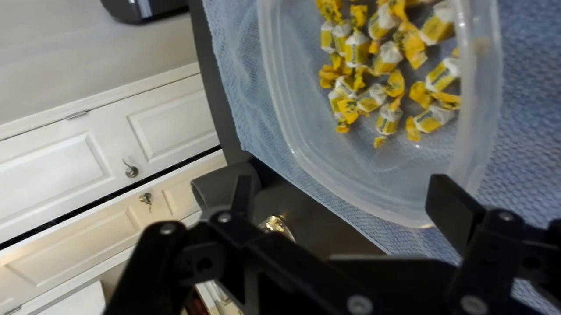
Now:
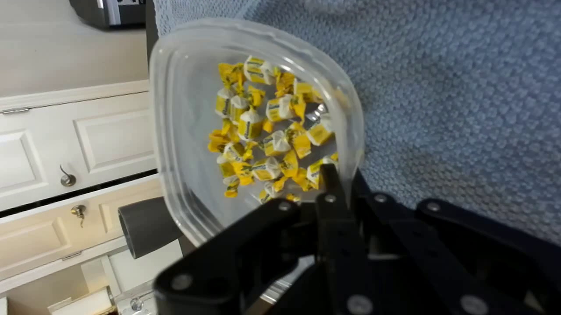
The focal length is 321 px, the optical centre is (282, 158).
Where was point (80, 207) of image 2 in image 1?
[146, 195]
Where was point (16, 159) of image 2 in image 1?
[85, 158]
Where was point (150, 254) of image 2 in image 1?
hidden
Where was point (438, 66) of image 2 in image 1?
out of view
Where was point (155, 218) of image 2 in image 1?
[226, 186]
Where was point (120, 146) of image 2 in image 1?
[171, 134]
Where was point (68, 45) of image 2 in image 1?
[109, 45]
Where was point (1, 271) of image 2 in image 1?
[92, 258]
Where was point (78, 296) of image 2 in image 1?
hidden
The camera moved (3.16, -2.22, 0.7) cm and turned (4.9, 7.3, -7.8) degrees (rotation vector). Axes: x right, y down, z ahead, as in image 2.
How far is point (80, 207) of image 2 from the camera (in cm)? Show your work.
Same point in image 1: (146, 195)
Lens distortion: small
Without the rotation = (146, 195) rotated by (-4.9, -7.3, 7.8) degrees = (87, 203)
Parallax in x = 87 − 80 = 7 px, too small to triangulate
Depth ≈ 173.3 cm
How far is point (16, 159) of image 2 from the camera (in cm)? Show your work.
Same point in image 1: (85, 158)
Lens distortion: small
Without the rotation = (85, 158) rotated by (-4.9, -7.3, 7.8) degrees = (24, 154)
Parallax in x = 24 − 16 = 8 px, too small to triangulate
Depth ≈ 152.8 cm
